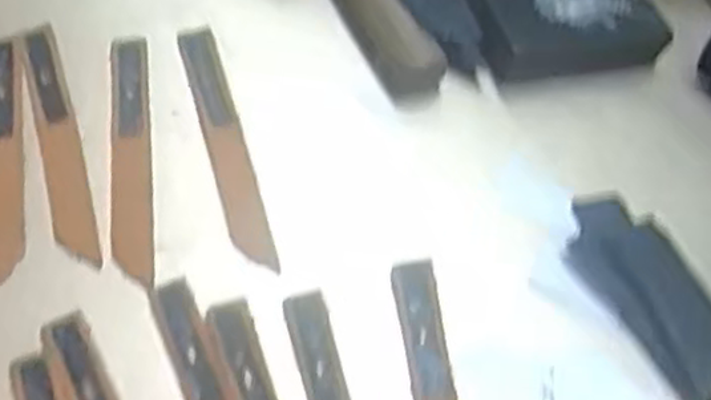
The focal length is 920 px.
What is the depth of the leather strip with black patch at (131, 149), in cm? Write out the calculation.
Edge pixels: (131, 39), (131, 278)
True span ≈ 10.2 cm
Span in the image = 278 - 39 = 239 px
Depth = focal length × true span / span in the image = 920 × 10.2 / 239 = 39.3 cm
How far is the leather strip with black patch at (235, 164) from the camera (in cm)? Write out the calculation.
Edge pixels: (195, 30), (259, 265)
True span ≈ 10.5 cm
Span in the image = √((259 - 195)² + (265 - 30)²) = 244 px
Depth = focal length × true span / span in the image = 920 × 10.5 / 244 = 39.6 cm
